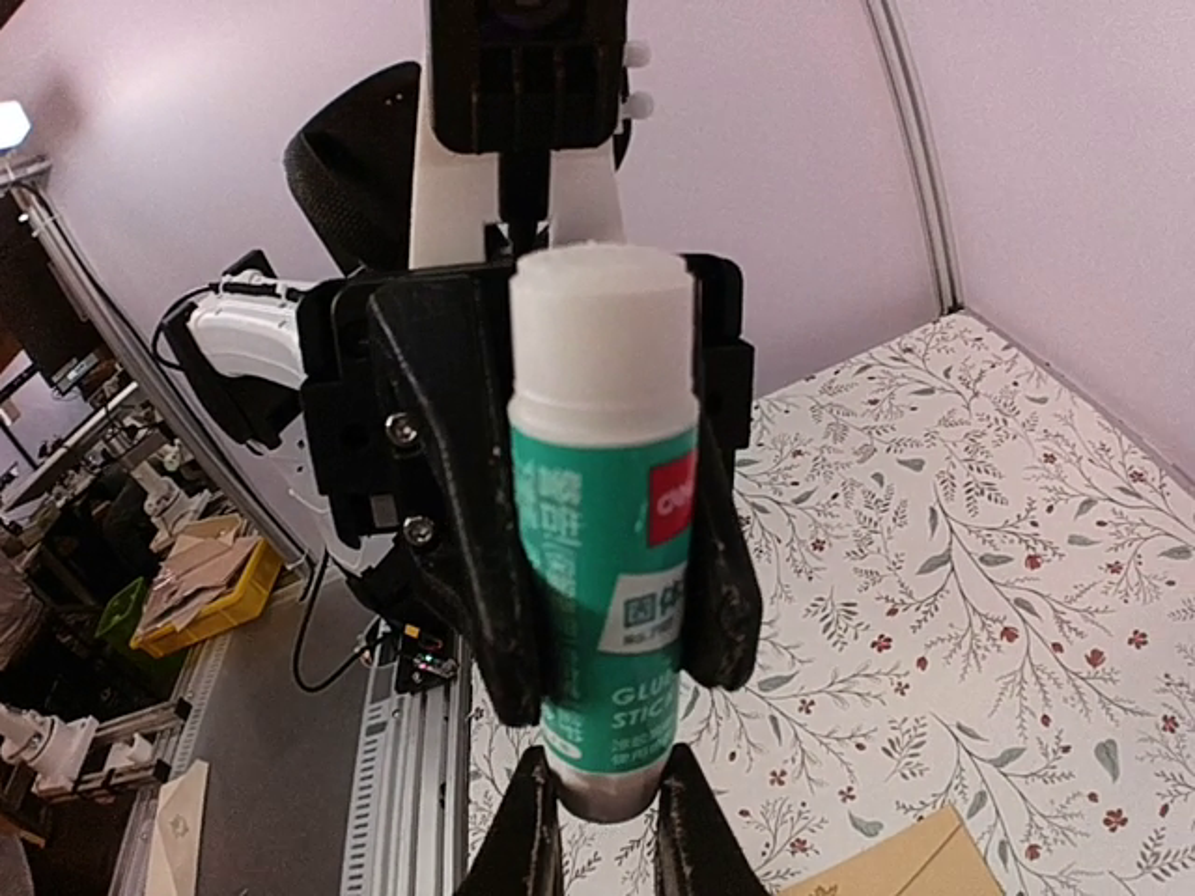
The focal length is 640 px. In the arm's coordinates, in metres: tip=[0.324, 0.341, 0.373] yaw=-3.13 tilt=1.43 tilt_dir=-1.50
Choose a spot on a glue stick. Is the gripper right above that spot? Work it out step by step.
Glue stick: at (604, 406)
Going straight down, the gripper lands at: (608, 769)
Error right in the image ≈ 0.025 m
Error up in the image ≈ 0.001 m
Image right, in the arm's axes = (cos(yaw), sin(yaw)) = (cos(-3.13), sin(-3.13)) = (-1.000, -0.012)
Image up, in the arm's axes = (-sin(yaw), cos(yaw)) = (0.012, -1.000)
Move = error right × image right + error up × image up = 0.025 × (-1.000, -0.012) + 0.001 × (0.012, -1.000) = (-0.025, -0.001) m
Goal = tip + move = (0.324, 0.341) + (-0.025, -0.001) = (0.299, 0.340) m
Length of the move = √((-0.025)² + (-0.001)²) = 0.025 m
Lined up (within 0.02 m)? 0.025 ≥ 0.02, so no
